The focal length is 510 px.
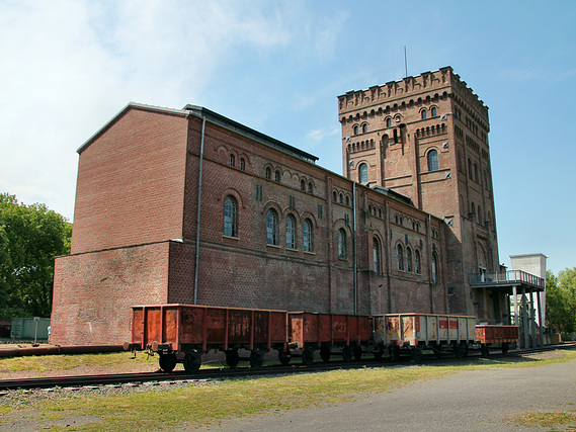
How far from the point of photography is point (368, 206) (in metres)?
33.3

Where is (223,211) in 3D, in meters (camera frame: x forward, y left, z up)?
(22.00, 2.79, 0.18)

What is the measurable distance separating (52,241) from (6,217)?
4579 millimetres

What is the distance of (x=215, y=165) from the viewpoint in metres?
22.1

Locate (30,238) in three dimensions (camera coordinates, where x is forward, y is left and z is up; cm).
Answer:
(4942, 2478, -214)

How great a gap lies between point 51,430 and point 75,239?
18791 millimetres

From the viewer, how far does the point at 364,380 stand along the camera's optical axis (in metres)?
13.7

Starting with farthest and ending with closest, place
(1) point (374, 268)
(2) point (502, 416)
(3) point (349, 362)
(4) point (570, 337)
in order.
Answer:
(4) point (570, 337)
(1) point (374, 268)
(3) point (349, 362)
(2) point (502, 416)

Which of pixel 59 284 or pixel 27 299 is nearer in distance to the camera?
pixel 59 284

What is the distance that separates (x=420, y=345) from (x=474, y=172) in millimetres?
30448

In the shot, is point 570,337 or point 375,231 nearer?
point 375,231

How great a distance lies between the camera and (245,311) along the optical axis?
1656 cm

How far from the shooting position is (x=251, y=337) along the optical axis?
54.2ft

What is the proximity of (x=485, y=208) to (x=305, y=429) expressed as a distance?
45.9m

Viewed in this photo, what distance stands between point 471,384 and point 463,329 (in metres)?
12.9

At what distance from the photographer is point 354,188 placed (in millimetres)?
31238

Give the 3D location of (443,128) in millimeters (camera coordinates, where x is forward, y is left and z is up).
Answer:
(44500, -13607, 7601)

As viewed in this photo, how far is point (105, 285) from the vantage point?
2149 cm

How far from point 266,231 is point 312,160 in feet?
36.5

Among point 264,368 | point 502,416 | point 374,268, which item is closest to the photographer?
point 502,416

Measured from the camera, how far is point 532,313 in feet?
142

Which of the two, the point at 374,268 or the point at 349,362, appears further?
the point at 374,268

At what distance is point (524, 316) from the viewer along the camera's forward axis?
1581 inches
